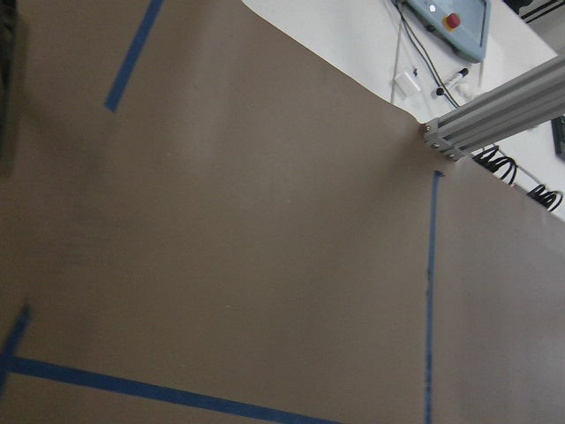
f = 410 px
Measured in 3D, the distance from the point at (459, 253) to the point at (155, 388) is 41.6 centimetres.
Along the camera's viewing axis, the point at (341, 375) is 40.4 centimetres out.
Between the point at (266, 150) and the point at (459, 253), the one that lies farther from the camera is the point at (459, 253).
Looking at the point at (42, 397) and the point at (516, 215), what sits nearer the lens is the point at (42, 397).
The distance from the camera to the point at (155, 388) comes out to 31.4 centimetres.
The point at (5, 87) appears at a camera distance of 30.3 centimetres.
